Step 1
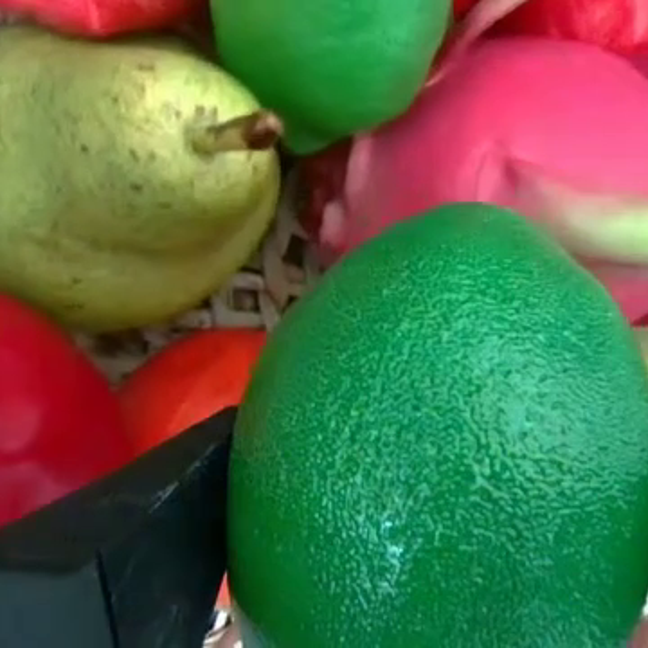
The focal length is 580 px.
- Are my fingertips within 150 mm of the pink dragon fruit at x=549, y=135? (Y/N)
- Y
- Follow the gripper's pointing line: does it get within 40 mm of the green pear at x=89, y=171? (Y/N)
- N
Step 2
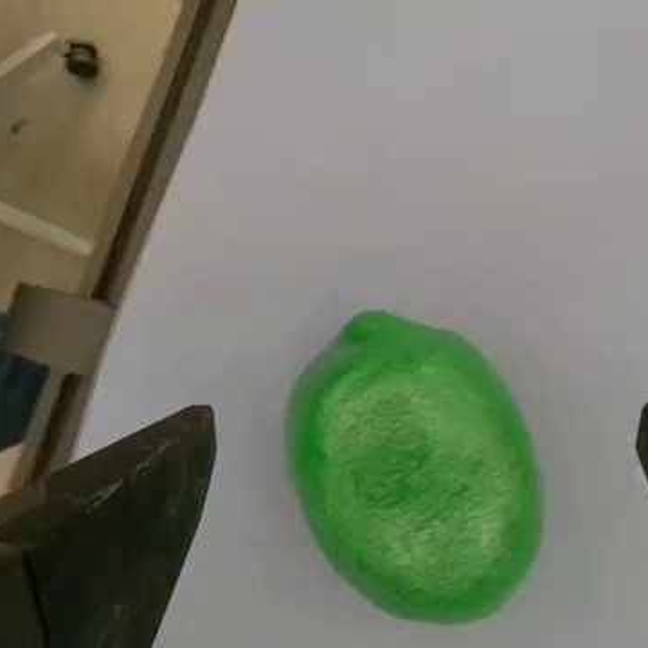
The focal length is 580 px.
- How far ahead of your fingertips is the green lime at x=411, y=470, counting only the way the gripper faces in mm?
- 25 mm
